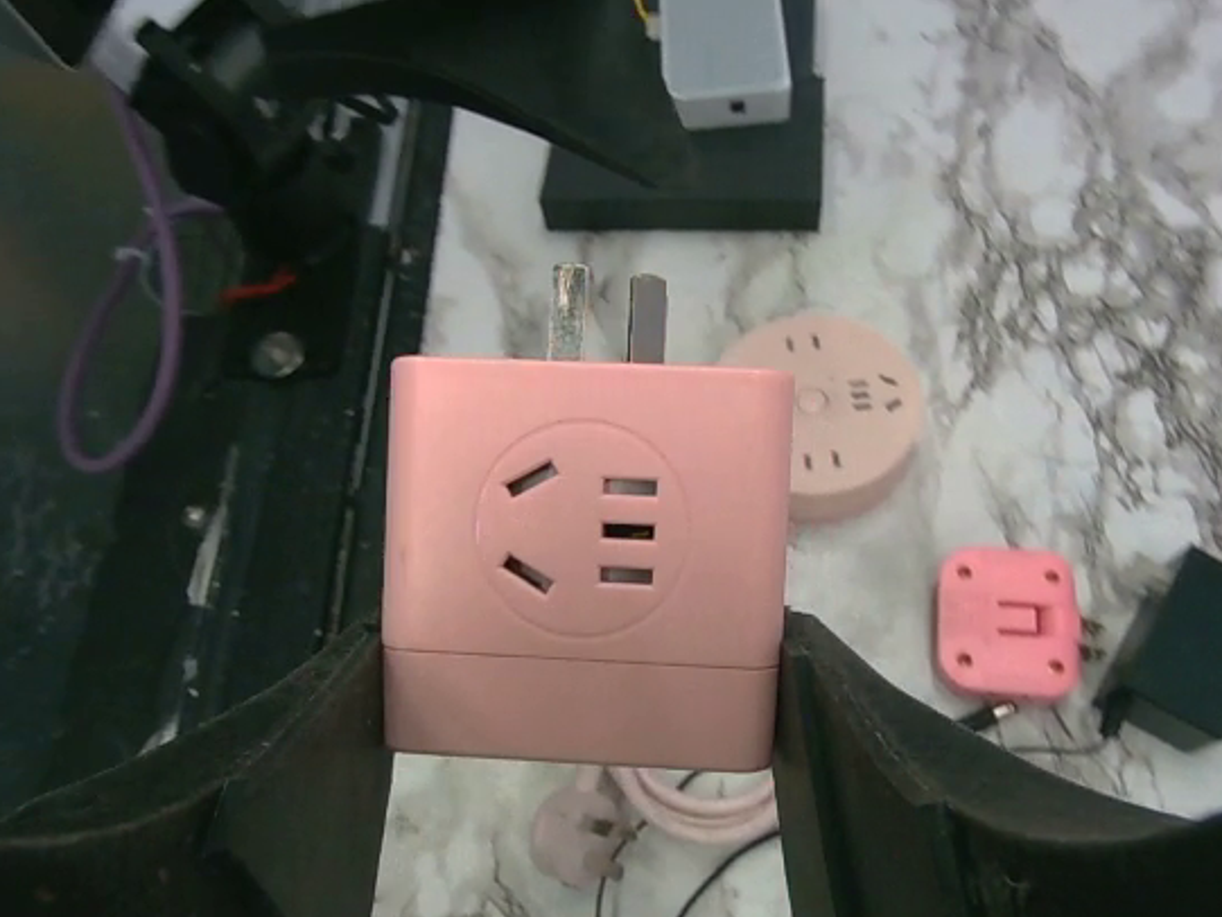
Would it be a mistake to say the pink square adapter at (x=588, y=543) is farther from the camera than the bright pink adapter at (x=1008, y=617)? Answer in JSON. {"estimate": "yes"}
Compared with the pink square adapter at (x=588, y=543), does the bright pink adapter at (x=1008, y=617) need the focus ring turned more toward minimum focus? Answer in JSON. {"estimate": "no"}
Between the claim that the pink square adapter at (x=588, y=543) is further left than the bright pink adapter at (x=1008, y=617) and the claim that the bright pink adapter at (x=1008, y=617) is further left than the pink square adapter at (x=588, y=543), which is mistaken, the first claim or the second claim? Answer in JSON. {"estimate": "the second claim"}
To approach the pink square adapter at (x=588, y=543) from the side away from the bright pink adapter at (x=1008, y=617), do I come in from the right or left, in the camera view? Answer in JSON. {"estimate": "left"}
